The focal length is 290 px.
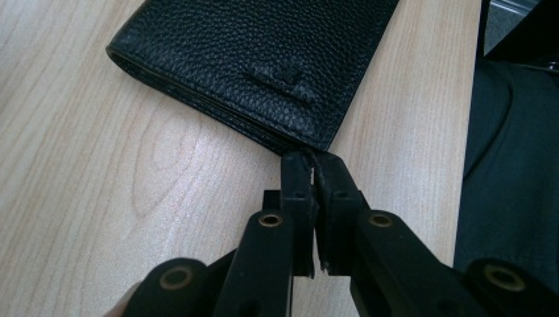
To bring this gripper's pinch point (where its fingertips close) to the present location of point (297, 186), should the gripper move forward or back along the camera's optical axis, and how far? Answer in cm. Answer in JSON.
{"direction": "back", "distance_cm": 3.2}

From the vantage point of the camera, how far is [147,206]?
11.0cm

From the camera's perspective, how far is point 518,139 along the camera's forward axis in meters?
0.200

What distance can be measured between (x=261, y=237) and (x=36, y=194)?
0.311ft

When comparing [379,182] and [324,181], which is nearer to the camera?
[324,181]

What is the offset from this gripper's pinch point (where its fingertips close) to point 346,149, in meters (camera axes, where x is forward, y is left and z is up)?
(0.014, -0.019, 0.010)

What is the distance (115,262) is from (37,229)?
3.0cm

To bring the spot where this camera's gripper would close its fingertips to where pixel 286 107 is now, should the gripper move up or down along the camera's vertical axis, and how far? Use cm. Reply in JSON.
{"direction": "up", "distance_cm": 2.6}

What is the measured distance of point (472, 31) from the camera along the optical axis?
154 millimetres

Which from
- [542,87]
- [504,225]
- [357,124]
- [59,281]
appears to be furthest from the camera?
[542,87]

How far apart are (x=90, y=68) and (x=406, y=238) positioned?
0.134m

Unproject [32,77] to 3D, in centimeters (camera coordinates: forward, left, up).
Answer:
(11.5, 10.0, 3.3)

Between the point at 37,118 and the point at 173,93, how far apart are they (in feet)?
0.178

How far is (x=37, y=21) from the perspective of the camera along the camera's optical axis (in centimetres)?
12.1

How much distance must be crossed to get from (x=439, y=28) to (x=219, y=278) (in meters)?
0.163

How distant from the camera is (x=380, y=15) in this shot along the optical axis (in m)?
0.132

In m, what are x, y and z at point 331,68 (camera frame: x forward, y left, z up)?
(0.120, -0.022, 0.038)

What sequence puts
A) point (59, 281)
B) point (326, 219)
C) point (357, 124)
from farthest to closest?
point (357, 124), point (59, 281), point (326, 219)

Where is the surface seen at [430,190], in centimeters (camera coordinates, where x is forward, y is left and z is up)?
(12.8, -6.9, -1.5)

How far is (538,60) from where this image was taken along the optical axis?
1.021ft

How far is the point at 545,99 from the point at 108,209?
0.291 m

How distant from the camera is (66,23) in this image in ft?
0.403

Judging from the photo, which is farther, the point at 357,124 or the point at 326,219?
the point at 357,124

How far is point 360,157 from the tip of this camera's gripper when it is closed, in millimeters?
30

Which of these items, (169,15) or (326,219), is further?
(169,15)

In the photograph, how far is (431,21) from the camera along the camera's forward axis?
151 millimetres

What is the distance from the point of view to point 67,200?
106 millimetres
